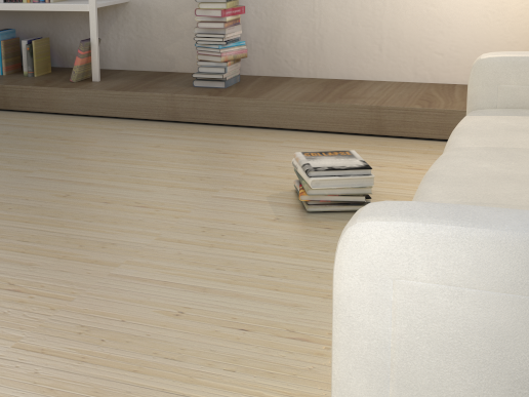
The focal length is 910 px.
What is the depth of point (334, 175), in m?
3.536
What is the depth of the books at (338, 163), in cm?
355.3
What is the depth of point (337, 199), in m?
3.567
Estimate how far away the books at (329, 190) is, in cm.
356.2
